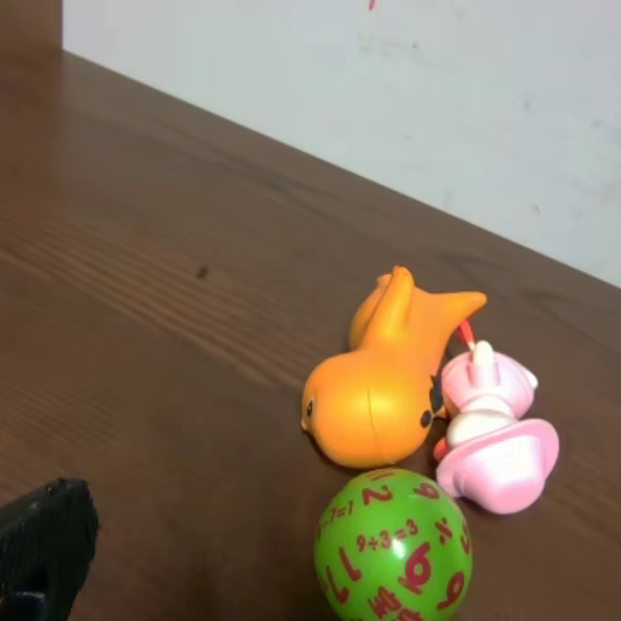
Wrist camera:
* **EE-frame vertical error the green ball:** down 0.103 m
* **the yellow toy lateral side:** right
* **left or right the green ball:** right
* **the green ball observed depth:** 0.210 m
